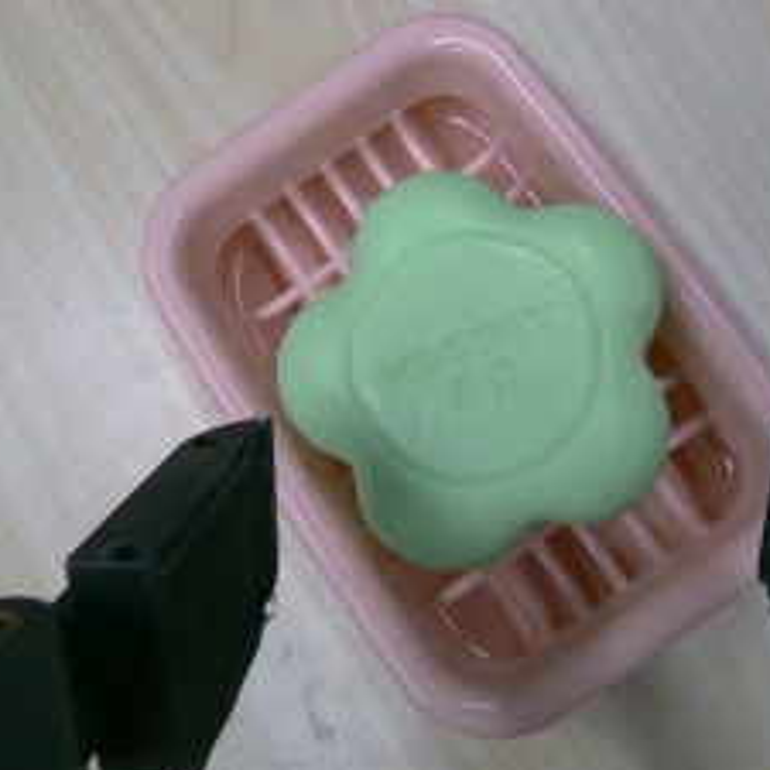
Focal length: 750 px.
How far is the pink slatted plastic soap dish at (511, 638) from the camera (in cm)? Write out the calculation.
True span ≈ 12.1 cm
Edge pixels: (288, 99), (663, 643)
Span in the image = √((663 − 288)² + (643 − 99)²) = 661 px
Distance from the camera = focal length × true span ÷ span in the image = 750 × 12.1 ÷ 661 = 13.7 cm
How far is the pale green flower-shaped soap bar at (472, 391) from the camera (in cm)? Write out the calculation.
True span ≈ 6.2 cm
Edge pixels: (472, 179), (472, 566)
Span in the image = 566 − 179 = 387 px
Distance from the camera = focal length × true span ÷ span in the image = 750 × 6.2 ÷ 387 = 12.0 cm
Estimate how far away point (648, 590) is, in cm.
13.1
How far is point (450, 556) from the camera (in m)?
0.116
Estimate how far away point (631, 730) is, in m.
0.156
